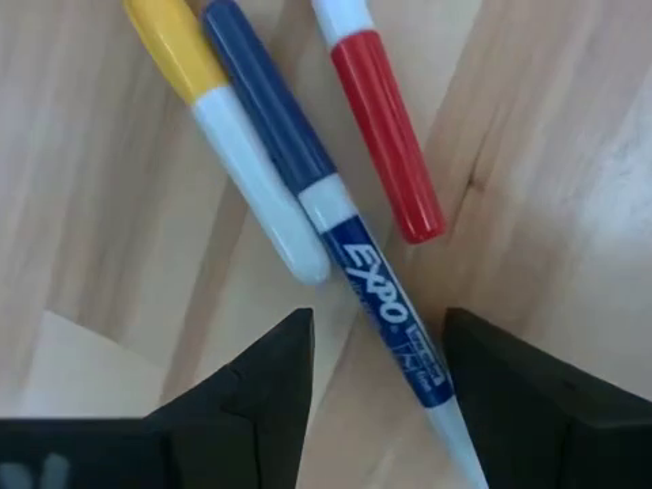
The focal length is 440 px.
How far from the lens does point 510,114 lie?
95mm

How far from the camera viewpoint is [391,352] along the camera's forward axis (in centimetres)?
10.2

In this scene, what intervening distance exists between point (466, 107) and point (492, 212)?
0.02m

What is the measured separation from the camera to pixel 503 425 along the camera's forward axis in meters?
0.07

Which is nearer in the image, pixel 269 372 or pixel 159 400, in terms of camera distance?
pixel 269 372

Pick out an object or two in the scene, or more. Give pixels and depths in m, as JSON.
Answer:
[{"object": "blue marker", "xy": [337, 216], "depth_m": 0.097}]

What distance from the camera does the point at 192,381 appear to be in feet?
0.41

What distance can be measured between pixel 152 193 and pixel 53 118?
0.114 feet

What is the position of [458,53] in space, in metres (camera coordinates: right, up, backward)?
(0.029, 0.042, -0.096)

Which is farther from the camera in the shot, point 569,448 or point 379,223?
point 379,223

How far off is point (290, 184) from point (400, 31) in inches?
1.65

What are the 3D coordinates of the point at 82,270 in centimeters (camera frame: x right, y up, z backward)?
(-6.9, -0.8, -12.6)

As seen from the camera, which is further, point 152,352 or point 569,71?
point 152,352

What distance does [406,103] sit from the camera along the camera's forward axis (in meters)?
0.10

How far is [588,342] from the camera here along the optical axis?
0.324ft

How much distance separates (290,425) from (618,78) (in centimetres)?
9.5

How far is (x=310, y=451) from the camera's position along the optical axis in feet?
0.39

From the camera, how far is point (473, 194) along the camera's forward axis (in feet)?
0.33
